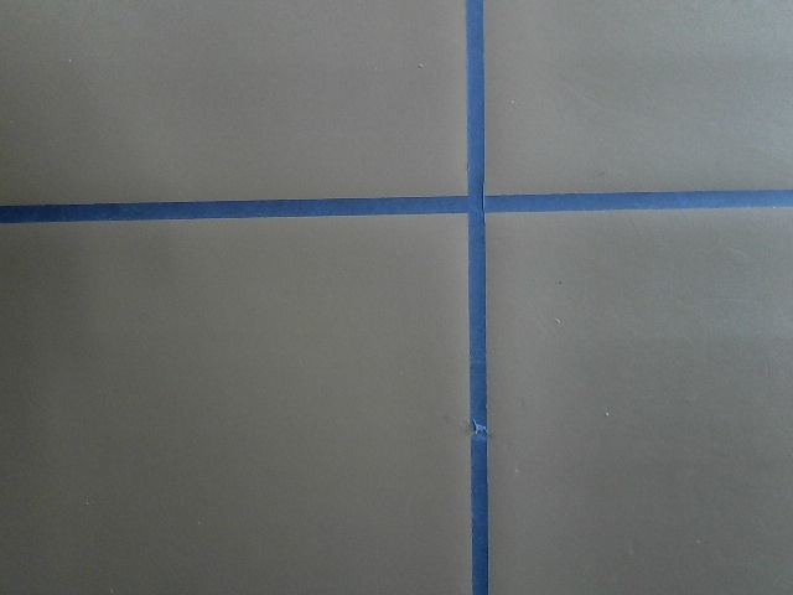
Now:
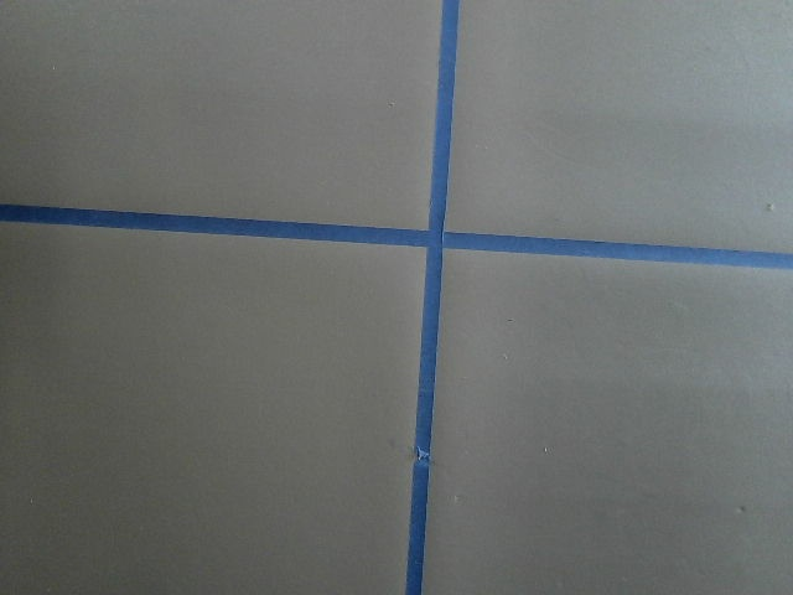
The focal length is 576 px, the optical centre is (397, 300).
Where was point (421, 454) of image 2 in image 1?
[478, 428]
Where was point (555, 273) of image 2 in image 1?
[605, 229]
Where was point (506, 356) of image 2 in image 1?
[558, 320]
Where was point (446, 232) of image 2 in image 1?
[487, 196]
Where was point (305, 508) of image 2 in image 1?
[363, 492]
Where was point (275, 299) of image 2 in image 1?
[315, 280]
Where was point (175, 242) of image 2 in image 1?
[208, 229]
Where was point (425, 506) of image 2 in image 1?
[486, 481]
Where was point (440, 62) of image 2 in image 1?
[467, 17]
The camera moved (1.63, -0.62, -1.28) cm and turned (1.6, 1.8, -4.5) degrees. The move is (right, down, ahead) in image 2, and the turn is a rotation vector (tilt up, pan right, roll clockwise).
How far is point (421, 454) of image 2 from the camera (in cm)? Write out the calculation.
In image 1: (478, 428)
Lens distortion: small
With the camera's turn undone = (478, 428) rotated by (-1.6, -1.8, 4.5) degrees = (449, 450)
Disparity in x = 449 − 421 = 28 px
Pixels from centre = 449 − 397 = 52 px
Depth = (focal length × move right − pixels from centre × move ahead) ÷ disparity = (576 × 1.63 − 52 × (-1.28)) ÷ 28 = (938.88 − (-66.56)) ÷ 28 = 1005.44 ÷ 28 = 35.9 cm
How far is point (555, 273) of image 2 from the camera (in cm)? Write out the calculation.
In image 1: (605, 229)
Lens distortion: small
With the camera's turn undone = (605, 229) rotated by (-1.6, -1.8, 4.5) degrees = (588, 262)
Disparity in x = 588 − 555 = 33 px
Pixels from centre = 588 − 397 = 191 px
Depth = (focal length × move right − pixels from centre × move ahead) ÷ disparity = (576 × 1.63 − 191 × (-1.28)) ÷ 33 = (938.88 − (-244.48)) ÷ 33 = 1183.36 ÷ 33 = 35.9 cm
